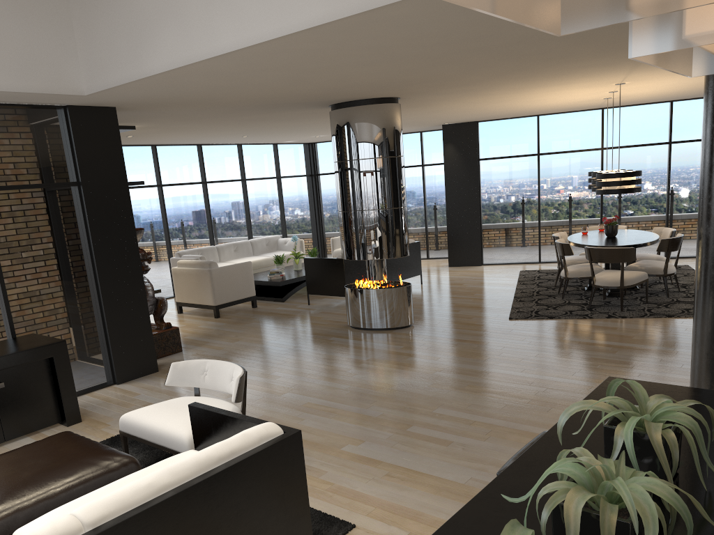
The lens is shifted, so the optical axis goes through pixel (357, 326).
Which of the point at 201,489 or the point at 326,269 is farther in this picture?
the point at 326,269

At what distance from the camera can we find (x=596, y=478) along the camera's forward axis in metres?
1.20

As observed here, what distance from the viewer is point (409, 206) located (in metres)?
13.6

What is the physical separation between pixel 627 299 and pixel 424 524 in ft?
19.5

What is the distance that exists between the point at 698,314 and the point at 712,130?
0.85 meters

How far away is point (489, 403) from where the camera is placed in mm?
4999

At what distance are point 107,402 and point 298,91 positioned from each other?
3.52 metres

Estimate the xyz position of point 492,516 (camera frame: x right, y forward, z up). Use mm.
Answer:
(315, 1428, -441)

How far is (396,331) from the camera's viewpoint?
755 centimetres

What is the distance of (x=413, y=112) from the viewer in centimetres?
898

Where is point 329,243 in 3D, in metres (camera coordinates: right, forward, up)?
(-0.64, 14.36, 1.94)

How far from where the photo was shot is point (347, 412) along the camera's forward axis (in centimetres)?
507

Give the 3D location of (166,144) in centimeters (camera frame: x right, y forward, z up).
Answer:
(-341, 1103, 326)

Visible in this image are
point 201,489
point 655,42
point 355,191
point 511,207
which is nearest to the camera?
point 655,42

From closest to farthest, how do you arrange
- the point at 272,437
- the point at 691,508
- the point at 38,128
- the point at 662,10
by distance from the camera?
the point at 662,10
the point at 691,508
the point at 272,437
the point at 38,128

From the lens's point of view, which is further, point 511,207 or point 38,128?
point 511,207

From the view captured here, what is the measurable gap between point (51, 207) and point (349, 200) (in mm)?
3243

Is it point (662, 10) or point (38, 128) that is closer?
point (662, 10)

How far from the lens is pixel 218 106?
6.67m

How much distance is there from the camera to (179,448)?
377 cm

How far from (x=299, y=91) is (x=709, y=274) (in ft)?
14.4

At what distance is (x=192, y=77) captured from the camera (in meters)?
4.86

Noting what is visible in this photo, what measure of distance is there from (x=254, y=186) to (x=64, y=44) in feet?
25.3
